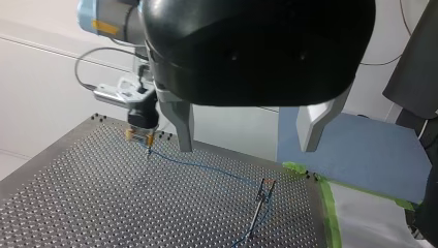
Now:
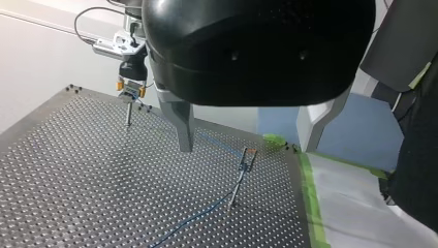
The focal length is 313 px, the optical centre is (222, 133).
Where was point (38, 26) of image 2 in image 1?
[68, 58]
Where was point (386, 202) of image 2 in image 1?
[414, 235]
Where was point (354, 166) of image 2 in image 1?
[379, 197]
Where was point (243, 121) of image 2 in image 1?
[263, 148]
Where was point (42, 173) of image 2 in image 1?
[64, 200]
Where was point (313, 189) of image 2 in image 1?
[335, 221]
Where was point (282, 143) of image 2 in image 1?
[302, 171]
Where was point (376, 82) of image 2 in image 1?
[400, 109]
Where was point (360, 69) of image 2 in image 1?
[383, 96]
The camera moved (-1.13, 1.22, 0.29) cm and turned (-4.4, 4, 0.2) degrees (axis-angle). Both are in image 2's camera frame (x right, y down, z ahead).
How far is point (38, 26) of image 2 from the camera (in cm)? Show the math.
In image 1: (68, 58)
Lens distortion: small
Corrected for the turn = (68, 58) rotated by (4.4, -4, -0.2) degrees = (36, 29)
Disparity in y = 29 − 26 = 3 px, too small to triangulate
Depth by eye ≈ 143.3 cm
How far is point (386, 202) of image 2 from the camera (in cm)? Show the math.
In image 1: (414, 235)
Lens distortion: small
Corrected for the turn = (414, 235) rotated by (4.4, -4, -0.2) degrees = (382, 205)
Disparity in x = 382 − 386 = -4 px, too small to triangulate
Depth by eye ≈ 102.5 cm
